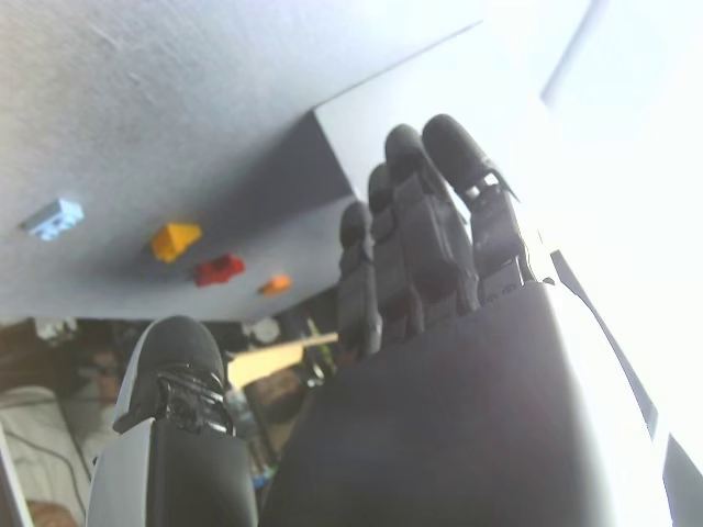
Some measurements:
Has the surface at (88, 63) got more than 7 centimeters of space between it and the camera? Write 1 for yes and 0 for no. 1
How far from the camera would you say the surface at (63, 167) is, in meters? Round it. 0.21 meters from the camera.
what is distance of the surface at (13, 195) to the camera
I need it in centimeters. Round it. I'd estimate 21 centimeters.
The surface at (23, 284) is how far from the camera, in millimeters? About 304 millimeters.
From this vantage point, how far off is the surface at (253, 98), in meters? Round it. Around 0.23 meters.
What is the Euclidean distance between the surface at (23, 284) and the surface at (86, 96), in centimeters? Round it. Approximately 22 centimeters.
